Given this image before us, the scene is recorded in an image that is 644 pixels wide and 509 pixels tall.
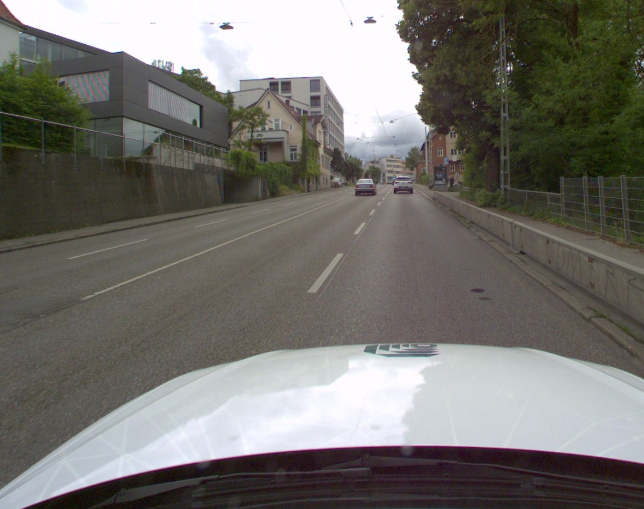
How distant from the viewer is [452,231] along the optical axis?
12042mm

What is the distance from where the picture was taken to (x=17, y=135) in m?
18.9

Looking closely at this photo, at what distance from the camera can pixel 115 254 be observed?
35.5 ft

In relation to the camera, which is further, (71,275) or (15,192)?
(15,192)

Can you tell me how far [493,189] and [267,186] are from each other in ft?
94.2

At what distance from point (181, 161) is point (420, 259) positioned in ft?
76.3

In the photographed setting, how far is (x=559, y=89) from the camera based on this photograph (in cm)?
1286

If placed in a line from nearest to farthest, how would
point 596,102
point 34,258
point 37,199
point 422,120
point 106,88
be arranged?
point 34,258, point 596,102, point 37,199, point 422,120, point 106,88

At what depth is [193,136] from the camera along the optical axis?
4068 centimetres

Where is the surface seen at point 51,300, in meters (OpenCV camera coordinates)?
(-3.43, 0.52, 6.71)

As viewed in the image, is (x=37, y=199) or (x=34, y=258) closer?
(x=34, y=258)

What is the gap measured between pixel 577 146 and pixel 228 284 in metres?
12.8

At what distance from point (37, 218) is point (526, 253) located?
15355 millimetres

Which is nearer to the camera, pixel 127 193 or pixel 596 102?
pixel 596 102

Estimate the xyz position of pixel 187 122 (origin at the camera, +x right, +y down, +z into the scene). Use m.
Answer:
(-11.17, -11.20, 39.21)

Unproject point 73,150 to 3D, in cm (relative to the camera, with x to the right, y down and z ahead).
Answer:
(-898, -389, 1791)

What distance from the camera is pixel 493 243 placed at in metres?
9.29

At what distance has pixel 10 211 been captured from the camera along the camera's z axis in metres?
15.2

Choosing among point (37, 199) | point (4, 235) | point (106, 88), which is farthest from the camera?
point (106, 88)

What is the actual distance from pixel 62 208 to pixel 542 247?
16.4 m

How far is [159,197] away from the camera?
23510 mm

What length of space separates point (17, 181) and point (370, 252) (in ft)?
40.7

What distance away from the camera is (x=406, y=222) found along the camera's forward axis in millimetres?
14655
